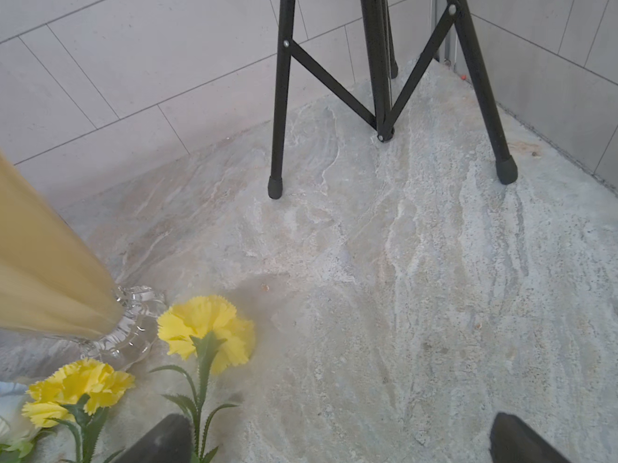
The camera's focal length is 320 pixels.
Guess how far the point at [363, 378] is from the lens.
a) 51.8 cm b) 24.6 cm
b

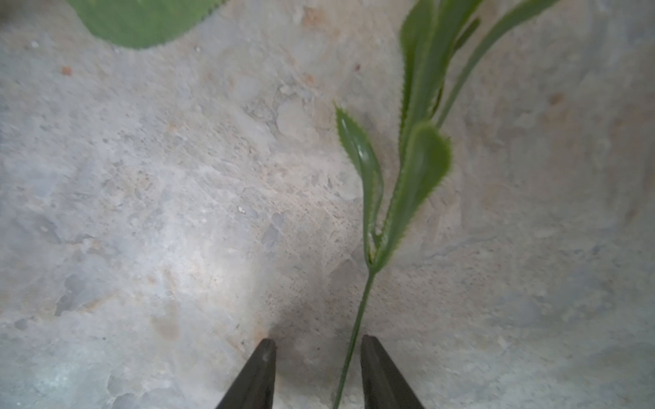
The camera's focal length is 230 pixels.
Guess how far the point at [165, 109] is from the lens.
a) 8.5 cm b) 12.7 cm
a

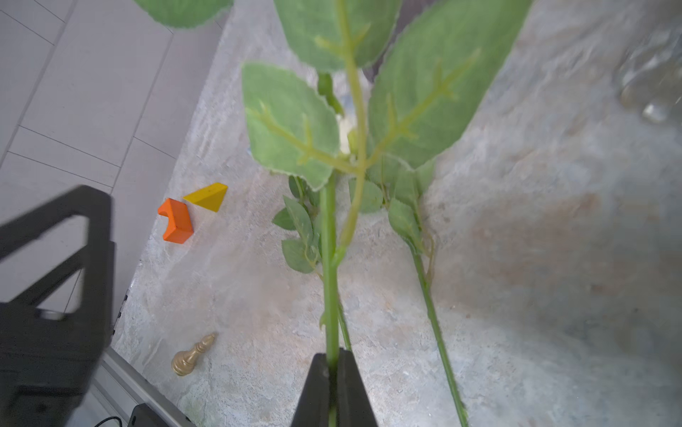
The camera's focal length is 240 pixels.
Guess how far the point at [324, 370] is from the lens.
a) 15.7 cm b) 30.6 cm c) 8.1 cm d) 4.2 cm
c

